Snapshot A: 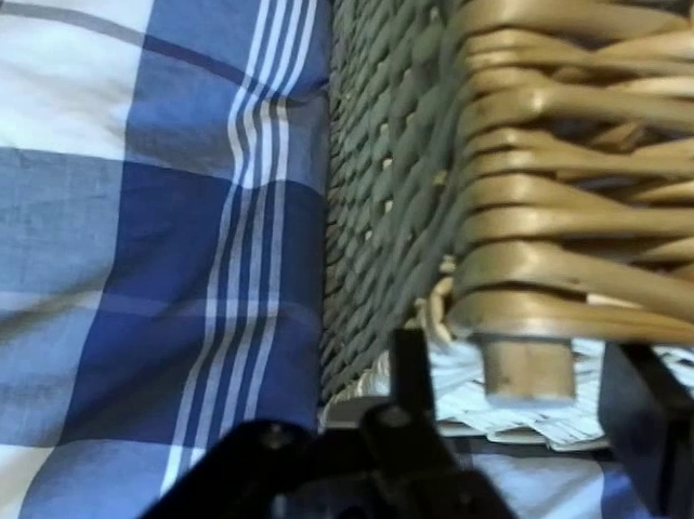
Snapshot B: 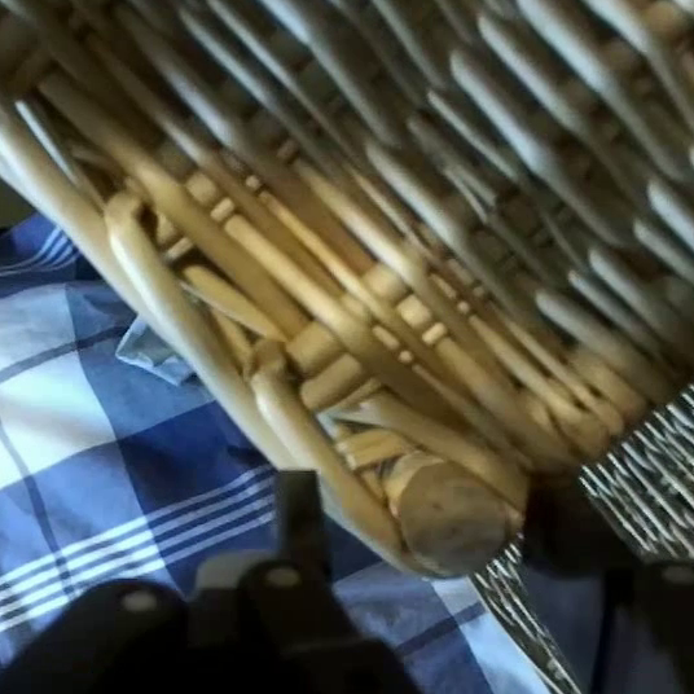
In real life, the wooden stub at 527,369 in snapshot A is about 1.8 centimeters long.
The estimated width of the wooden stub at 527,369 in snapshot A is 1.2 centimeters.
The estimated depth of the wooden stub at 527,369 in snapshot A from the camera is 15.4 centimeters.
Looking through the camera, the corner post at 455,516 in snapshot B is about 16.7 centimeters away.
